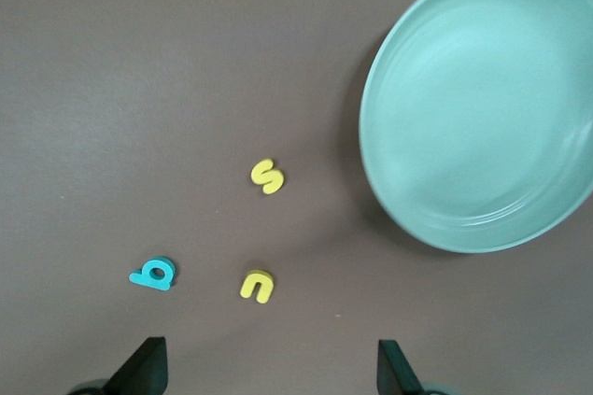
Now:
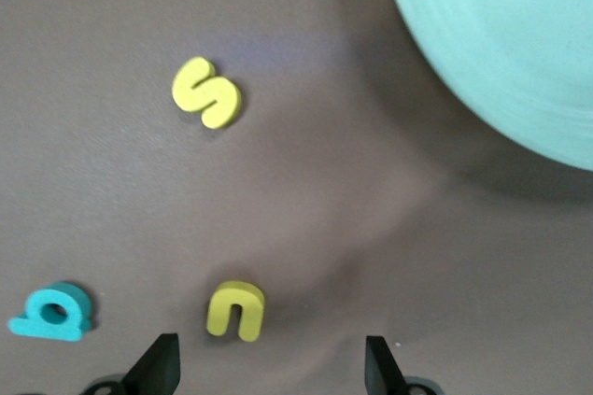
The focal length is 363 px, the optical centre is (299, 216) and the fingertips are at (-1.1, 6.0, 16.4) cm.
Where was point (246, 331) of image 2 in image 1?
[261, 297]
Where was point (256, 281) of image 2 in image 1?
[270, 271]
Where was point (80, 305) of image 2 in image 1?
[173, 271]
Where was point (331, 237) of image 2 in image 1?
[314, 254]
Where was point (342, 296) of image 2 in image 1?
[314, 284]
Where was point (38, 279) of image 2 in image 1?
[153, 253]
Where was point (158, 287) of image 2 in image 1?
[216, 267]
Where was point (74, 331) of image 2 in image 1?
[165, 284]
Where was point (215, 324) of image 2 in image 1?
[245, 291]
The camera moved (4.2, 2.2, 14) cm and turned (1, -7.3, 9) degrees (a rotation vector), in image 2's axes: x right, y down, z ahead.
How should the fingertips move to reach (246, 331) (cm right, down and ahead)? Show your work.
In image 1: (261, 297)
Lens distortion: small
Corrected for the turn = (261, 297) rotated by (-1, 7.3, -9) degrees = (321, 305)
Shift in x = 321 - 246 = 75 px
Pixels from centre = 321 - 299 = 22 px
Depth = (focal length * move right - pixels from centre * move ahead) / shift = (363 * 4.2 - 22 * 14) / 75 = (1524.6 - 308) / 75 = 1216.6 / 75 = 16.2 cm
Right of the camera = (x - centre x) * depth / focal length = (246 - 299) * 16.2 / 363 = -2.4 cm
Down from the camera = (y - centre y) * depth / focal length = (331 - 216) * 16.2 / 363 = 5.1 cm
Offset = (right, down, depth) - fingertips = (-2.4, 5.1, 16.2) - (-1.1, 6.0, 16.4) = (-1.3, -0.9, -0.2) cm
If I closed now, would that point be between the fingertips? yes
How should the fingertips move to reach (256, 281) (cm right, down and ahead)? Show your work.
In image 1: (270, 271)
Lens distortion: small
Corrected for the turn = (270, 271) rotated by (-1, 7.3, -9) degrees = (326, 278)
Shift in x = 326 - 256 = 70 px
Pixels from centre = 326 - 299 = 27 px
Depth = (focal length * move right - pixels from centre * move ahead) / shift = (363 * 4.2 - 27 * 14) / 70 = (1524.6 - 378) / 70 = 1146.6 / 70 = 16.4 cm
Right of the camera = (x - centre x) * depth / focal length = (256 - 299) * 16.4 / 363 = -1.9 cm
Down from the camera = (y - centre y) * depth / focal length = (281 - 216) * 16.4 / 363 = 2.9 cm
Offset = (right, down, depth) - fingertips = (-1.9, 2.9, 16.4) - (-1.1, 6.0, 16.4) = (-0.8, -3.1, 0.0) cm
If I closed now, would that point be between the fingertips? no
